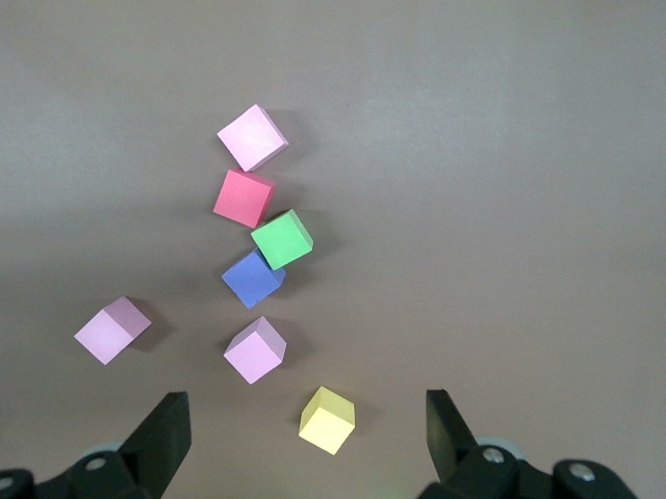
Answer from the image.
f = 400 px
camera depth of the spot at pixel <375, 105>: 55.5 cm
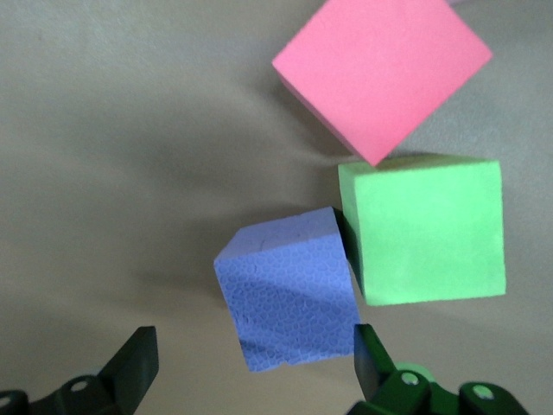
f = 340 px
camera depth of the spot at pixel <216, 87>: 19.0 cm
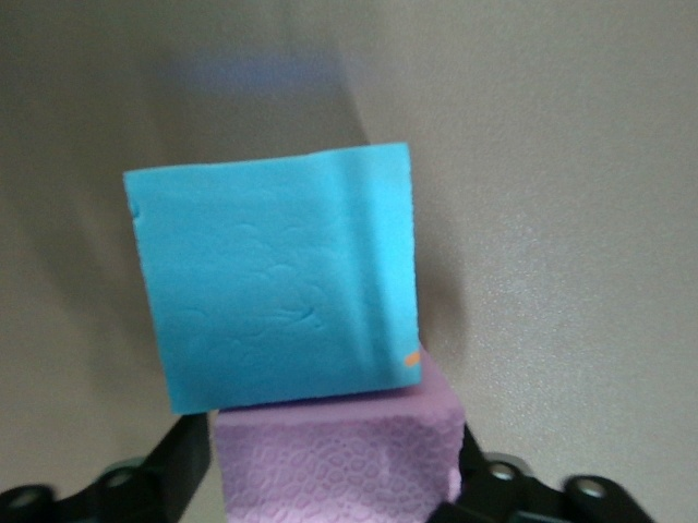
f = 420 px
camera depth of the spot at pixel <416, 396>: 10.6 cm
